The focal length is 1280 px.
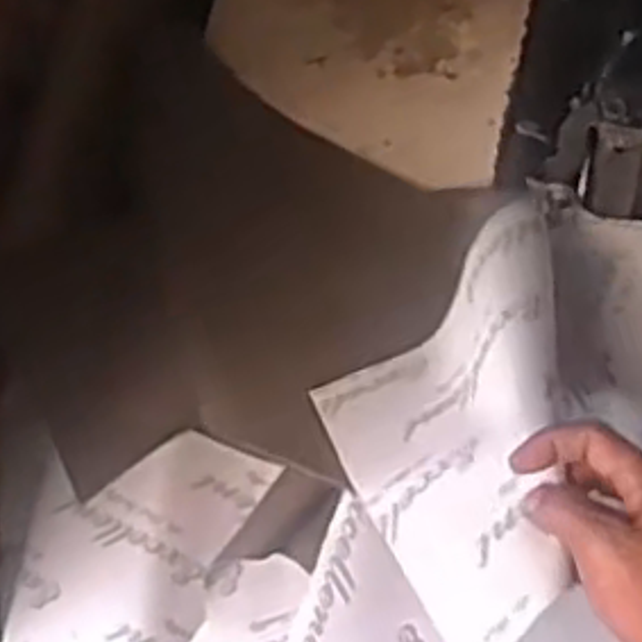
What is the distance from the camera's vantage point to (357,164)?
936 mm

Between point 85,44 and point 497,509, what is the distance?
549 mm

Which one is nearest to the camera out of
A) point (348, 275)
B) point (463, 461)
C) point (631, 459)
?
point (631, 459)

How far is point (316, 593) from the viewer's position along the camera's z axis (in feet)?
2.635

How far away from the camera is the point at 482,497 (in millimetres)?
661

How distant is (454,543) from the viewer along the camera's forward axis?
2.153ft

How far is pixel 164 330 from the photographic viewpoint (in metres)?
0.872

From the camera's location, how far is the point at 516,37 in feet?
3.164

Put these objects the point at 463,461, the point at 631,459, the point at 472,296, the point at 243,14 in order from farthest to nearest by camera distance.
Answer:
the point at 243,14 → the point at 472,296 → the point at 463,461 → the point at 631,459

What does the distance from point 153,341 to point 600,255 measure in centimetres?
31.1

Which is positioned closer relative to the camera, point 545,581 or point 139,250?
point 545,581

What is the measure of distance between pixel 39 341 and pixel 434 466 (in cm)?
33.2

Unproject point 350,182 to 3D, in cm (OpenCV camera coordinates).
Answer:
(2.2, -10.1, 92.8)

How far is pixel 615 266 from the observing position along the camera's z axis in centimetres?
87.6

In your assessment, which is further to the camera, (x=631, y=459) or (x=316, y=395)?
(x=316, y=395)

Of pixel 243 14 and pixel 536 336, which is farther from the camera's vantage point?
pixel 243 14

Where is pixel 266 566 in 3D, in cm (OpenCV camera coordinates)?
(-3.4, 15.4, 81.6)

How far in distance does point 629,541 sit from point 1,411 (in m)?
0.536

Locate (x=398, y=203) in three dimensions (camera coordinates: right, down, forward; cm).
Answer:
(5.5, -8.4, 90.4)

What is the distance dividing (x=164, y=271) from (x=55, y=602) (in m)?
0.232

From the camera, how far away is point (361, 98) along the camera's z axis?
95.9 centimetres

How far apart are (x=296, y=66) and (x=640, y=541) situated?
517 mm

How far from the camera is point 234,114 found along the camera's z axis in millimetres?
967
